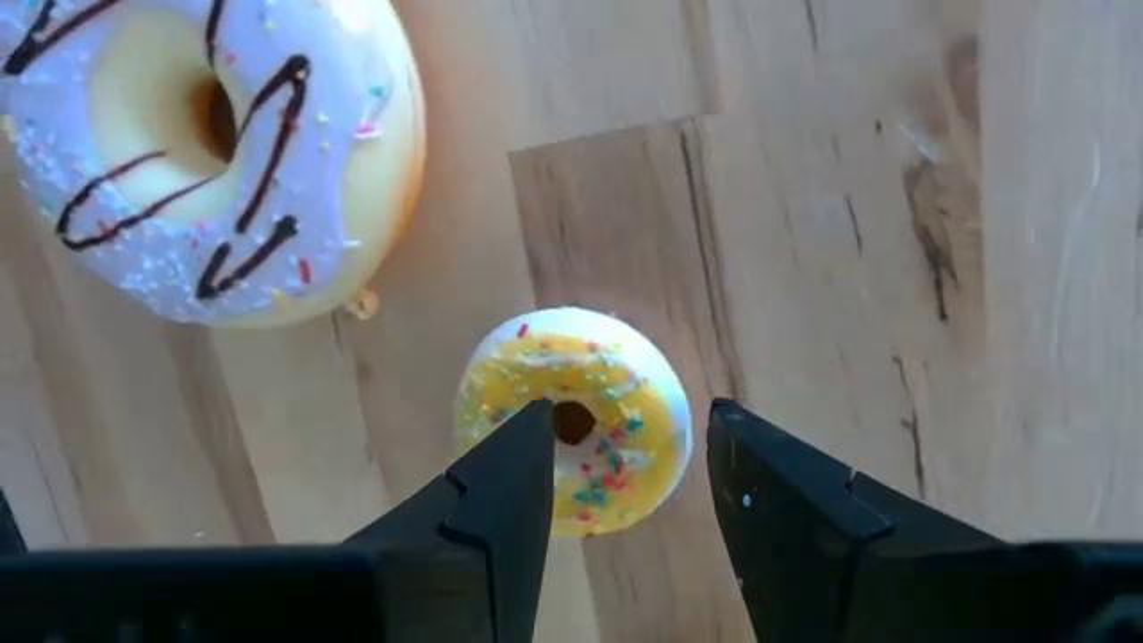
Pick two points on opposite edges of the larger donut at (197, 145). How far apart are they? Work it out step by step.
True span ≈ 7.7 cm
Opposite edges: (18, 164), (424, 164)
Apparent span = 424 − 18 = 406 px
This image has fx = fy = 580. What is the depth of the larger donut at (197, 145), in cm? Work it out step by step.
Depth = focal length × true span / apparent span = 580 × 7.7 / 406 = 11.0 cm
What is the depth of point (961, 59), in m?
0.104
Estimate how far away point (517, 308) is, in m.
0.130
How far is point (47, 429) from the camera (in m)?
0.166
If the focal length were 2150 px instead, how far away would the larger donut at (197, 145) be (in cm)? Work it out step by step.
Depth = focal length × true span / apparent span = 2150 × 7.7 / 406 = 40.8 cm
